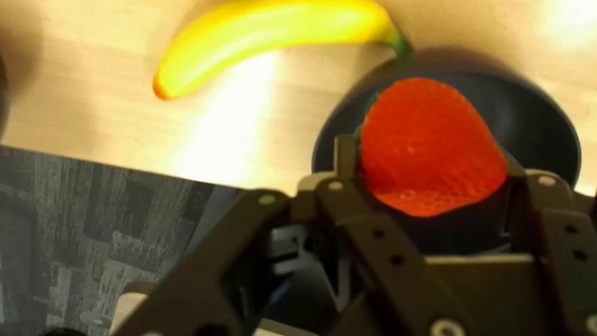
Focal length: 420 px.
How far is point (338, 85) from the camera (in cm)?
32.2
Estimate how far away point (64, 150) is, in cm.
39.8
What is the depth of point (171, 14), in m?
0.298
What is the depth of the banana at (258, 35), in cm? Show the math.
Actual size: about 15.3 cm
Endpoints: (164, 53), (386, 12)
Size in pixels = sqrt((386 - 164)^2 + (53 - 12)^2) = 226 px
Depth = focal length * actual size / size in pixels = 420 * 15.3 / 226 = 28.4 cm
